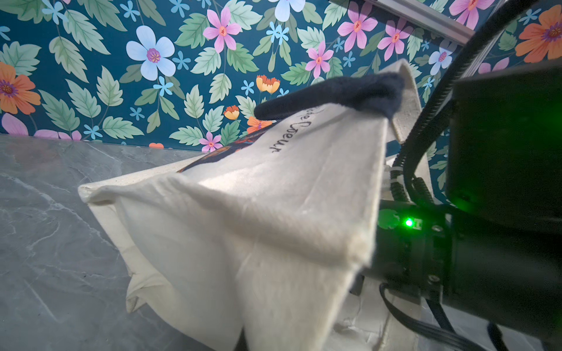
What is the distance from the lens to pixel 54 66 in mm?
364

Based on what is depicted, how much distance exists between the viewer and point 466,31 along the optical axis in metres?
0.504

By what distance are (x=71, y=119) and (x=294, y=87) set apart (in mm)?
501

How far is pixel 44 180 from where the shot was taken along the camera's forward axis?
1.013 ft

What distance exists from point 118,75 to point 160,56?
0.301ft

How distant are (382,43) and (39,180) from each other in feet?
2.453

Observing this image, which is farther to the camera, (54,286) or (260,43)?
(260,43)

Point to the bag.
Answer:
(243, 227)

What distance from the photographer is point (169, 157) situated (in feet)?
1.466

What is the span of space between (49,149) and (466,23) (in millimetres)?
1000

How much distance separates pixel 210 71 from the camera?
1.435ft

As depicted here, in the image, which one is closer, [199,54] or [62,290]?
[62,290]

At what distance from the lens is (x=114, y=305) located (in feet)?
0.678

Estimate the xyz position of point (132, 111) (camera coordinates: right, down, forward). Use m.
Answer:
(-0.308, -0.137, 0.434)

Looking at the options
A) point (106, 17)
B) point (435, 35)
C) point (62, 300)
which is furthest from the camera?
point (435, 35)

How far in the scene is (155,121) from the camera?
0.457 meters

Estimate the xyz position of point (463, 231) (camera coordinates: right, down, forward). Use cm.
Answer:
(10.2, 2.7, 10.4)

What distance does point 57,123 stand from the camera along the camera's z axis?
408mm
